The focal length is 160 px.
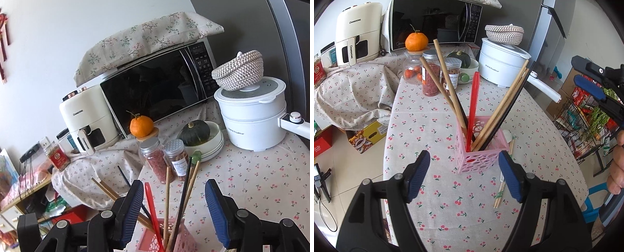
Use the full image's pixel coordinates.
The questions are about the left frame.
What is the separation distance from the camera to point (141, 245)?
0.711ft

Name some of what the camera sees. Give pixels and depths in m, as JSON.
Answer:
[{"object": "black chopstick", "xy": [184, 194], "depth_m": 0.208}, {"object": "holder", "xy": [166, 248], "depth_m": 0.230}]

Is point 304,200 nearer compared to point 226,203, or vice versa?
point 226,203

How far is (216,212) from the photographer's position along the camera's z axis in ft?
0.252

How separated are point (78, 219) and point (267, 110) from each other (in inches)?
46.71

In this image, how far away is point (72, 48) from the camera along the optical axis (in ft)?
2.574

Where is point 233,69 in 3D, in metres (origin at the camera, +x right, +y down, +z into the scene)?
(0.206, -0.157, 0.372)

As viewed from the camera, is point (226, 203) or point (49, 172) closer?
point (226, 203)

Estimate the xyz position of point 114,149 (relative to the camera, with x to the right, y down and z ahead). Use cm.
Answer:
(-18.0, 10.1, 68.2)

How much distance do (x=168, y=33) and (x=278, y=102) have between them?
1.450ft

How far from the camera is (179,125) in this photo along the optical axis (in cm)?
69.3

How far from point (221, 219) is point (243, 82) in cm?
40.8

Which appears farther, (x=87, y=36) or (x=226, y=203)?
(x=87, y=36)

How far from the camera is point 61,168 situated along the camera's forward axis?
0.698m

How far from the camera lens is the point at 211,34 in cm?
50.9

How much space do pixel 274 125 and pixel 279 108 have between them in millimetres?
53

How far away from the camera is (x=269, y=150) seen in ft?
1.264

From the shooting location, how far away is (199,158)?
0.418 metres
